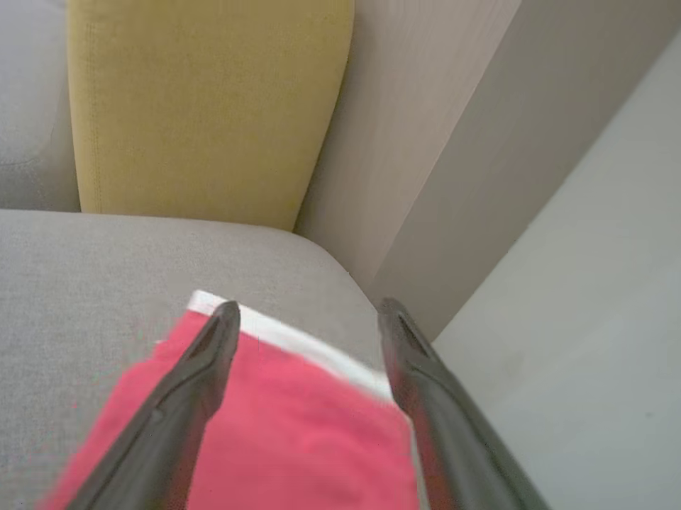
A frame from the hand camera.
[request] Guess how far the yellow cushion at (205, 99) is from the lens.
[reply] 0.38 meters
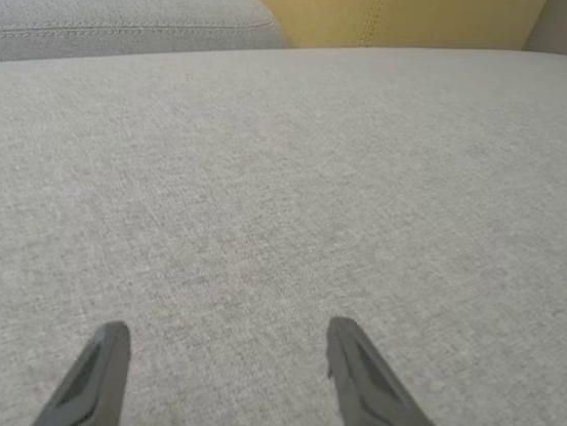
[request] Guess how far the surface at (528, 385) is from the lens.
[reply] 0.14 meters
